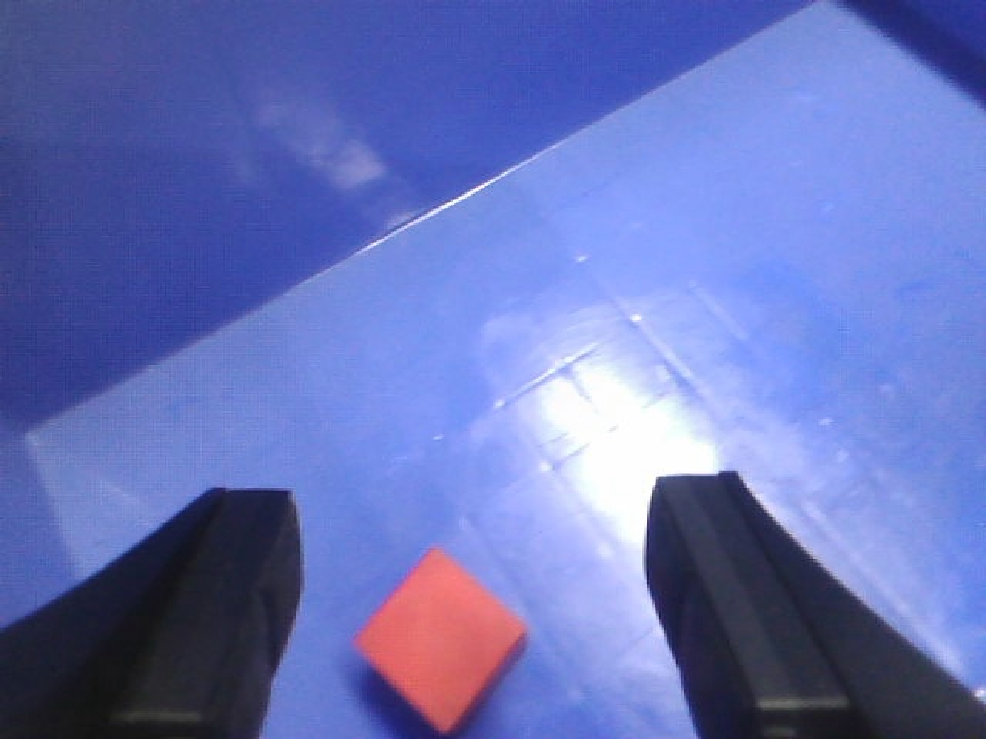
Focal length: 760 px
Operator: How far does the camera sit from the small plain red plastic cube seen at (442, 638)?
A) 11.0 centimetres B) 22.2 centimetres
Robot: B)
Operator: 9 centimetres of clearance, enough for the small plain red plastic cube seen at (442, 638)?
A) No B) Yes
Robot: B)
